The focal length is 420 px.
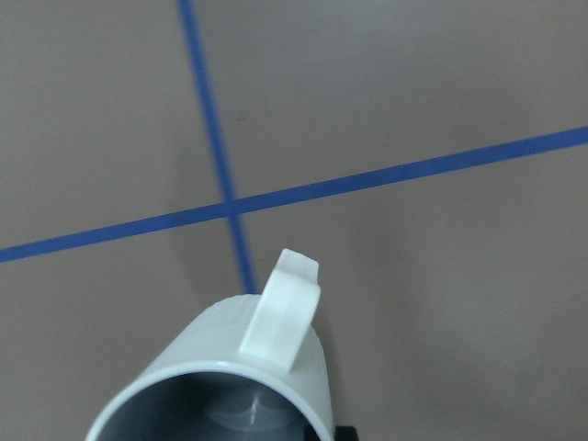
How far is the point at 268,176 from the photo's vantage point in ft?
0.920

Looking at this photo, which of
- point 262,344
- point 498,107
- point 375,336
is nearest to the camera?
point 262,344

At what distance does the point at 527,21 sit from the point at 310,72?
13.0cm

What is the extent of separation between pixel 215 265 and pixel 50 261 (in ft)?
0.417

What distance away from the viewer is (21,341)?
32.2 centimetres

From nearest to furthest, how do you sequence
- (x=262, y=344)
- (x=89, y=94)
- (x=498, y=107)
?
(x=262, y=344), (x=498, y=107), (x=89, y=94)

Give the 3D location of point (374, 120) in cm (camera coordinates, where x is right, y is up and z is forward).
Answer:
(5.0, 6.2, 26.6)

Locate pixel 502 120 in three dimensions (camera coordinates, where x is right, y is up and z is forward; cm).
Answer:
(12.4, 5.9, 25.4)

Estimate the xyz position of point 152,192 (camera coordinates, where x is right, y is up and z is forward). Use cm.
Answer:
(-9.9, 1.9, 29.5)

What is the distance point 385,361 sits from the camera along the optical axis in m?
0.275

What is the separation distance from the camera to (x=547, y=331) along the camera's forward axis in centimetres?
25.7

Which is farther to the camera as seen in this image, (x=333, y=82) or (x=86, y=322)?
(x=86, y=322)

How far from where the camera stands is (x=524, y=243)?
0.256m

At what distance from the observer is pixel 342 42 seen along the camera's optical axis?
0.267 meters

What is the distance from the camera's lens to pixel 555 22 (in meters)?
0.245

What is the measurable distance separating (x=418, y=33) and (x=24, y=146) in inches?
11.21

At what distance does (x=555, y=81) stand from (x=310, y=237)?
0.564 feet

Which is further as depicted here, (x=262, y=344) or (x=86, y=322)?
(x=86, y=322)

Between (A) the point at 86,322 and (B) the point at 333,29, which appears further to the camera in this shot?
(A) the point at 86,322

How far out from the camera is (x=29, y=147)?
1.015 ft

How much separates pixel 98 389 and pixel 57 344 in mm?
45

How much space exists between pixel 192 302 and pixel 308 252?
3.52 inches

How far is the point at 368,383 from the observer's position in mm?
278
